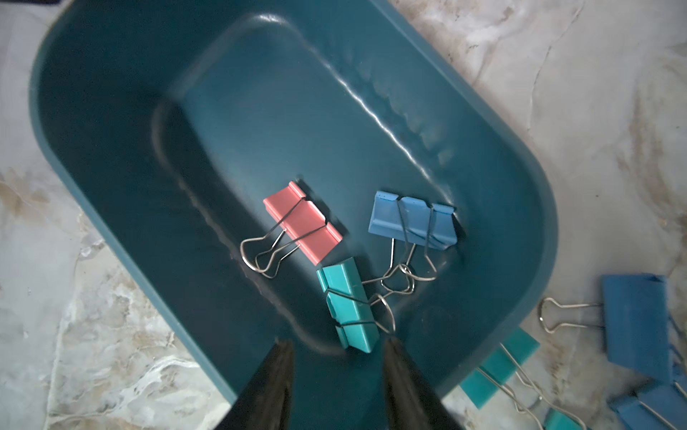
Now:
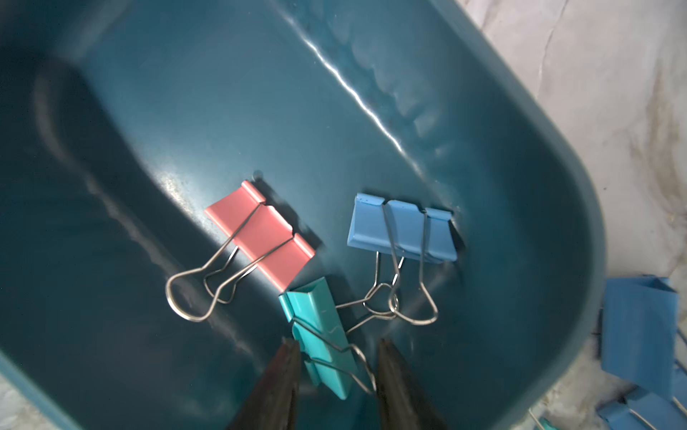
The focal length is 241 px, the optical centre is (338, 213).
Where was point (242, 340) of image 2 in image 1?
[281, 309]
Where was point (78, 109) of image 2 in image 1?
[178, 131]
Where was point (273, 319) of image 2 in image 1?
[308, 293]
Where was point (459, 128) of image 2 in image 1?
[452, 136]
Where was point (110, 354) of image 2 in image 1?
[196, 294]
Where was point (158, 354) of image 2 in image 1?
[224, 303]
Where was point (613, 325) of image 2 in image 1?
[614, 315]
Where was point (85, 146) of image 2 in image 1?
[180, 156]
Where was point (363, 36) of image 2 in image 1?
[380, 75]
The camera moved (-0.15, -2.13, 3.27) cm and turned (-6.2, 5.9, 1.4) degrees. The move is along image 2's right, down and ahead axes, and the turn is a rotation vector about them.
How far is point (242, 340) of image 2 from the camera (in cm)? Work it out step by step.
Match in image 1: (281, 309)
Lens distortion: small, but non-square pixels can throw off triangulation
Depth ≈ 13.4 cm
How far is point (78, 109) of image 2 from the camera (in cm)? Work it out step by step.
Match in image 1: (178, 131)
Lens distortion: small, but non-square pixels can throw off triangulation
Depth ≈ 12.6 cm
